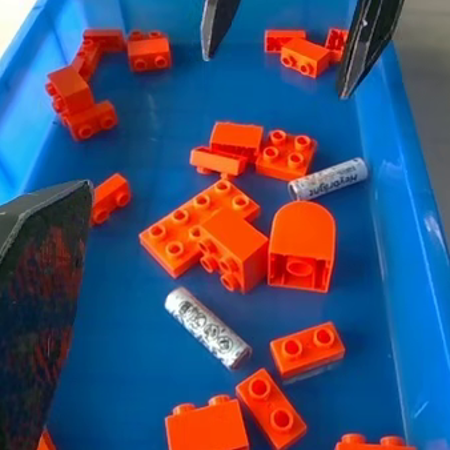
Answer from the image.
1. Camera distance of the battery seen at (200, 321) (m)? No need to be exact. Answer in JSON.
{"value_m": 0.24}
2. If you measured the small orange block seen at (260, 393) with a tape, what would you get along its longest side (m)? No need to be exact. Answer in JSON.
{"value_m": 0.03}
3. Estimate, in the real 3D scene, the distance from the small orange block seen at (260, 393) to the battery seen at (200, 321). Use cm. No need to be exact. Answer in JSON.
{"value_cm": 4}
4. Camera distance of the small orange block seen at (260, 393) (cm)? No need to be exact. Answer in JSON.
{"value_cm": 22}
